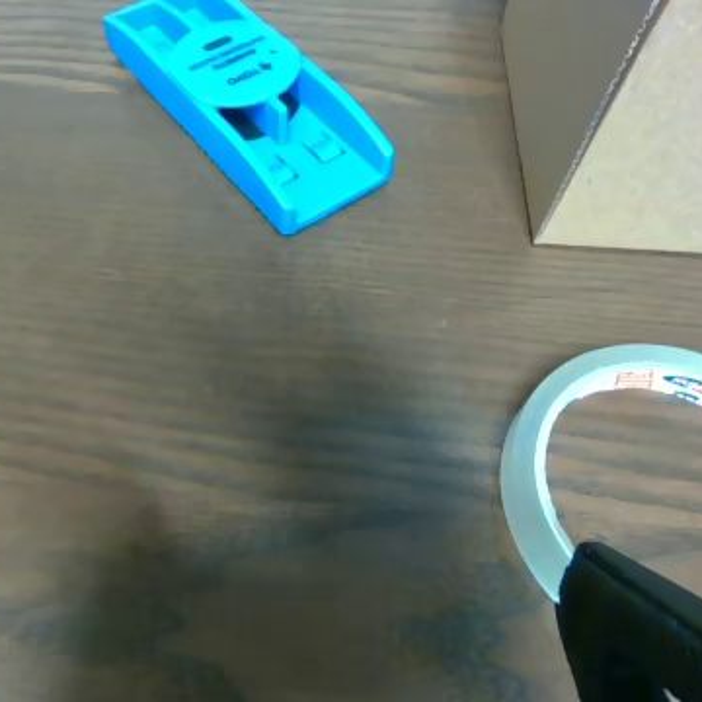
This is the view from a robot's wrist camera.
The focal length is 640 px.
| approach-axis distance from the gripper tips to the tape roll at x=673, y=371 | 10.2 cm |
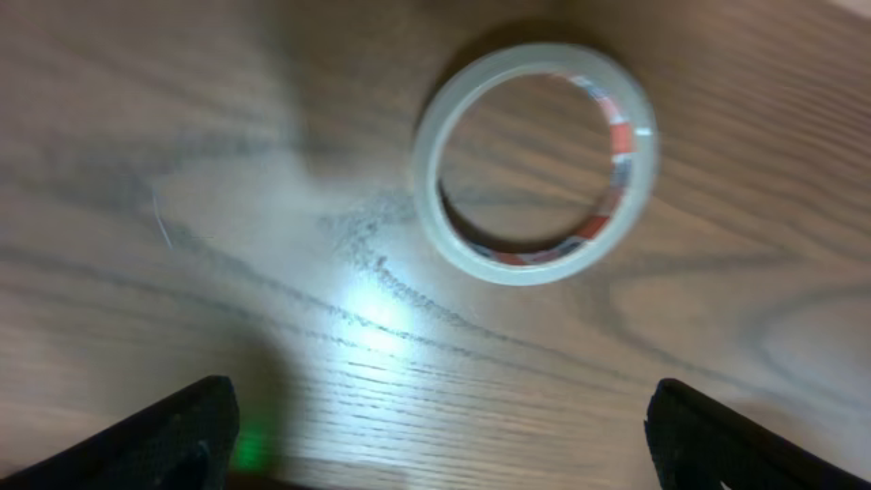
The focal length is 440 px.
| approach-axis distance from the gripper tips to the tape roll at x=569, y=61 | 9.9 cm |
